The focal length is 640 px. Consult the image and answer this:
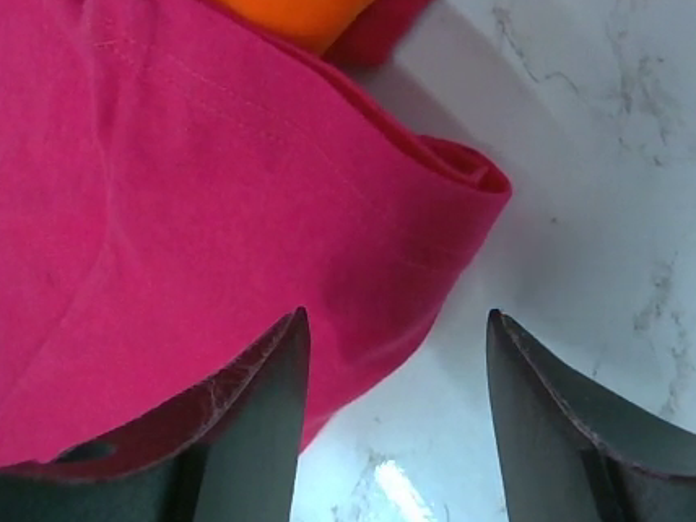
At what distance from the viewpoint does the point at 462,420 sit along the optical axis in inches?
6.51

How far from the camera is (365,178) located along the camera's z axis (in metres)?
0.128

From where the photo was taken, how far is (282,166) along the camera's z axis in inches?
5.50

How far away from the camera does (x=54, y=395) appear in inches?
10.47

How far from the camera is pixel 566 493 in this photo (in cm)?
7.6

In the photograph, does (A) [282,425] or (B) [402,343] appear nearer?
(A) [282,425]

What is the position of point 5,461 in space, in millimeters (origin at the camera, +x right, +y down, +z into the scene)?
(-150, 88, 295)

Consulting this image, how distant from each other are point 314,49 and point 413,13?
29mm

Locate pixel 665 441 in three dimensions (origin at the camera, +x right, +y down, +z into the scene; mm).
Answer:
(38, 21, 73)

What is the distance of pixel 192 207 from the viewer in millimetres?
161

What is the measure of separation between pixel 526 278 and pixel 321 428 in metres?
0.079

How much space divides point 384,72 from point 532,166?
4.7 cm

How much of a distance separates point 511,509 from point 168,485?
0.251 ft

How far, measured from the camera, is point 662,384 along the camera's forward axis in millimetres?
135

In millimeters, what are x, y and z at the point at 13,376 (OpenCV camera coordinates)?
(-141, 49, 282)

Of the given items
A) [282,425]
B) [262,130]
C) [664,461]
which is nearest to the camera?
[664,461]

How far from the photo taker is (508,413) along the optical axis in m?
0.118

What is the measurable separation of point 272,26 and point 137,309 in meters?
0.114

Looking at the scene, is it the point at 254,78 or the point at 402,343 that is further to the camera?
the point at 402,343

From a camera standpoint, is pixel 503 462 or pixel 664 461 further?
pixel 503 462

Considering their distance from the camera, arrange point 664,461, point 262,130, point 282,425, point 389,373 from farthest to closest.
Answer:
point 389,373 > point 262,130 > point 282,425 > point 664,461

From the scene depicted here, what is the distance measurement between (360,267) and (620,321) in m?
0.060

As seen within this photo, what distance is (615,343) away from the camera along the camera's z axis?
0.460 feet
